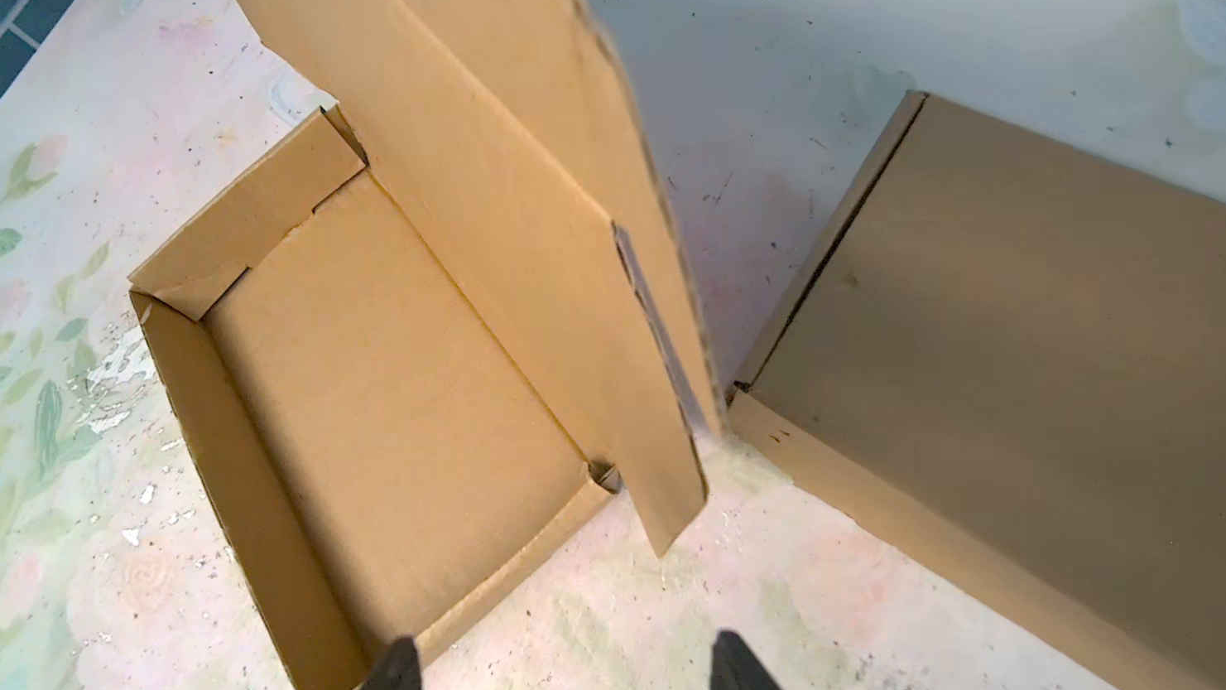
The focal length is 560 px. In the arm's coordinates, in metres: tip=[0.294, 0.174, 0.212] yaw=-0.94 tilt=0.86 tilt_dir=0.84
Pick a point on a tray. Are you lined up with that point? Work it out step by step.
Tray: pixel (391, 416)
Going straight down, the gripper lands at: (648, 603)
Offset right in the image ≈ -0.146 m
Offset up in the image ≈ 0.097 m
Image right, in the arm's axes = (cos(yaw), sin(yaw)) = (cos(-0.94), sin(-0.94)) = (0.590, -0.808)
Image up, in the arm's axes = (-sin(yaw), cos(yaw)) = (0.808, 0.590)
Move = offset right × image right + offset up × image up = -0.146 × (0.590, -0.808) + 0.097 × (0.808, 0.590) = (-0.008, 0.175) m
Goal = tip + move = (0.294, 0.174) + (-0.008, 0.175) = (0.286, 0.349) m
Distance to move = √((-0.008)² + 0.175²) = 0.175 m
Lined up (within 0.02 m)? 0.175 ≥ 0.02, so no
